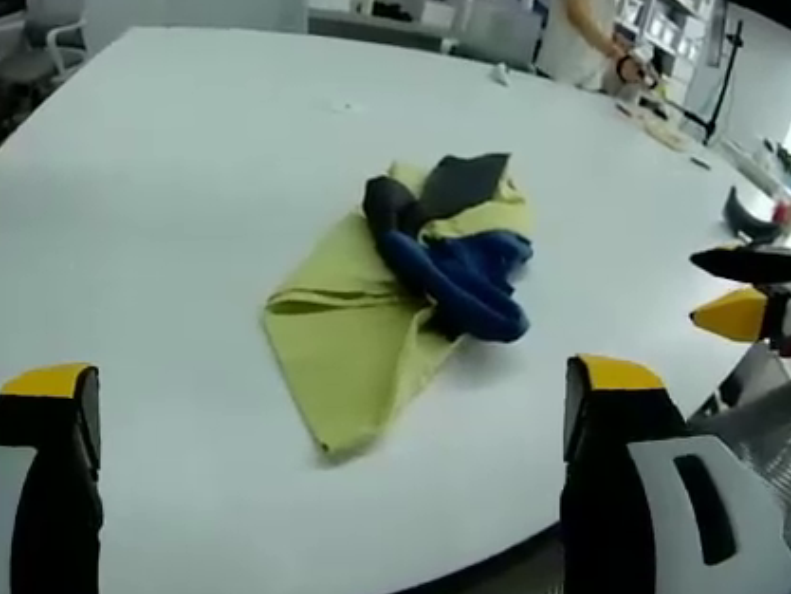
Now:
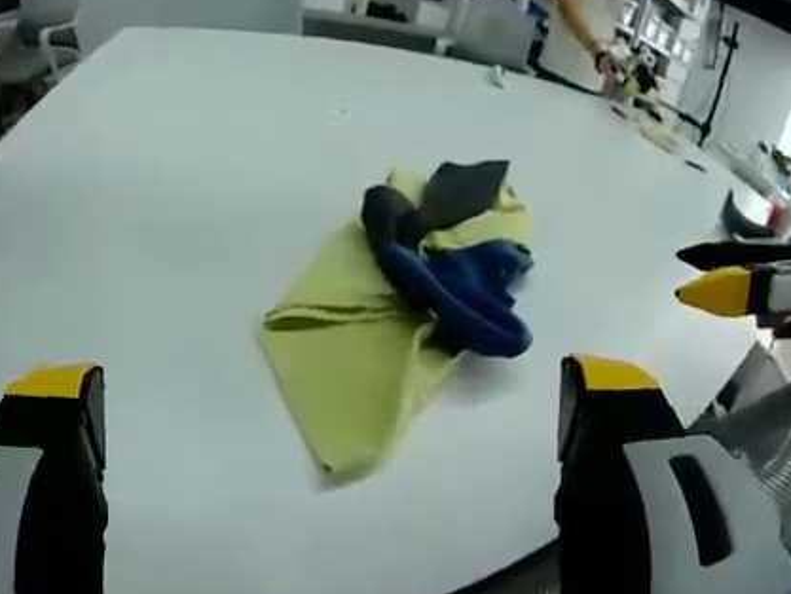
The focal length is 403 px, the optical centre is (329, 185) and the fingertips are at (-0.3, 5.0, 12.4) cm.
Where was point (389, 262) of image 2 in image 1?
[390, 250]
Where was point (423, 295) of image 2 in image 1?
[423, 281]
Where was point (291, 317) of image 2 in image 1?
[293, 301]
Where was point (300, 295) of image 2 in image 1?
[303, 280]
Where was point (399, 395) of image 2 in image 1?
[397, 377]
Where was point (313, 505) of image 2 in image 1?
[311, 485]
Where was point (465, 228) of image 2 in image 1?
[465, 218]
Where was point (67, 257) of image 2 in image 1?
[72, 248]
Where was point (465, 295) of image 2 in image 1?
[465, 281]
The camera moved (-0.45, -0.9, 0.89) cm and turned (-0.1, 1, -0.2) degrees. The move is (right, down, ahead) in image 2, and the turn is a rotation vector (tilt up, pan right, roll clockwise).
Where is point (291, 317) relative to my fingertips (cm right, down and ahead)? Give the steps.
In image 1: (293, 301)
Lens distortion: too large to triangulate
Estimated depth ≈ 25.7 cm
Right of the camera ≈ -2.6 cm
Down from the camera ≈ 8.8 cm
Offset = (right, down, depth) - fingertips = (-2.6, 8.8, 25.7) - (-0.3, 5.0, 12.4) = (-2.3, 3.8, 13.3) cm
Between the fingers? no
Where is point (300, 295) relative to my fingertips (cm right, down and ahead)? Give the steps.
In image 1: (303, 280)
Lens distortion: small
Corrected for the turn = (303, 280) rotated by (0.1, -1, 0.2) degrees = (296, 279)
Disparity in y = 279 - 295 = -16 px
Pixels from centre = 279 - 185 = 94 px
Depth = (focal length · move down - pixels from centre · move ahead) / disparity = (403 · (-0.9) - 94 · 0.89) / (-16) = (-362.7 - 83.66) / (-16) = -446.36 / (-16) = 27.9 cm
Right of the camera ≈ -2.1 cm
Down from the camera ≈ 7.8 cm
Offset = (right, down, depth) - fingertips = (-2.1, 7.8, 27.9) - (-0.3, 5.0, 12.4) = (-1.8, 2.8, 15.5) cm
Between the fingers? no
